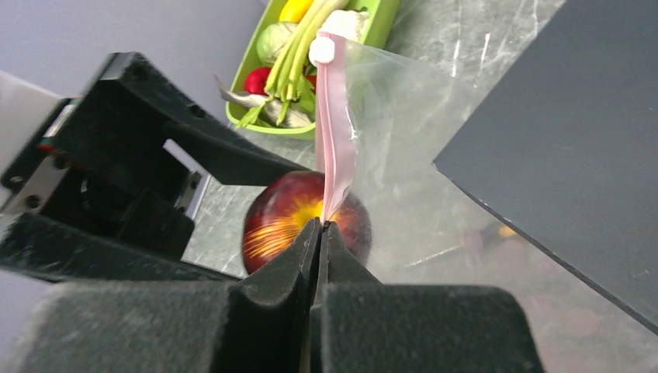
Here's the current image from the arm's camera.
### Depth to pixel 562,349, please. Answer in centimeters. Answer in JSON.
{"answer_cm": 31.4}

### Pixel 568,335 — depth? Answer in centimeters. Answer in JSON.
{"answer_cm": 31.5}

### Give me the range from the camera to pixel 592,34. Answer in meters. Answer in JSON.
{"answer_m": 0.133}

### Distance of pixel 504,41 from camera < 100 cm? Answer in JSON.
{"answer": true}

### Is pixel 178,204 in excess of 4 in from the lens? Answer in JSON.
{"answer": true}

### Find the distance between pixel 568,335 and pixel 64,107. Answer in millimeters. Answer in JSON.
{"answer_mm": 422}

